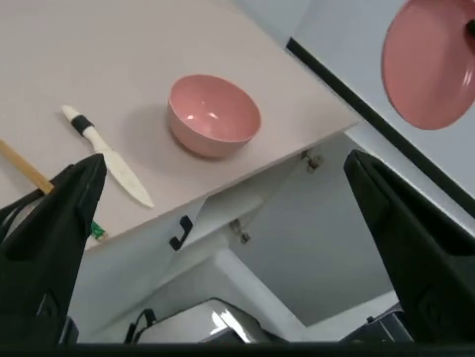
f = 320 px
From this photo, how wide is the pink bowl at <213, 110>? I need it in centimeters.
Answer: Approximately 14 cm
please estimate depth for the pink bowl at <213, 110>
I need it in centimeters.
Answer: Approximately 55 cm
